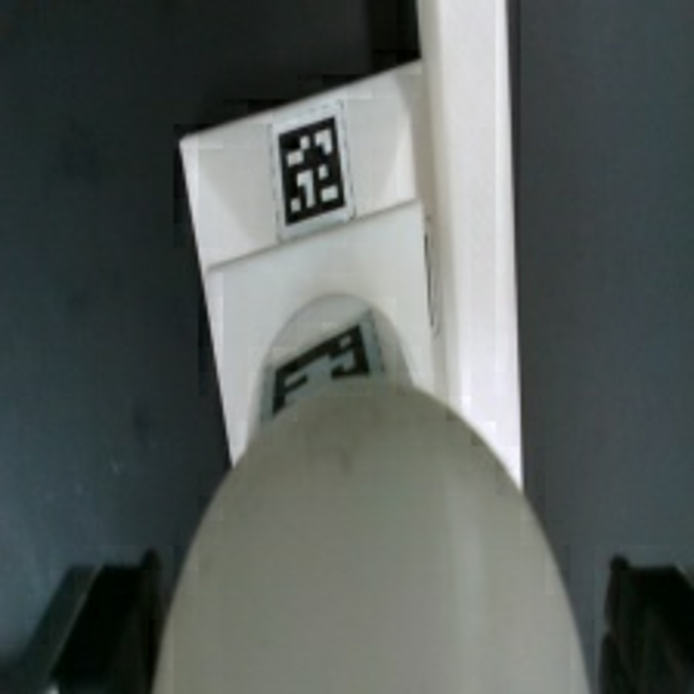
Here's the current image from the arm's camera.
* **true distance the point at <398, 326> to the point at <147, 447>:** 116 mm
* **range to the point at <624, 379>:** 208 mm
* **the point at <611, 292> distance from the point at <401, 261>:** 116 mm
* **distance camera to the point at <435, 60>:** 158 mm
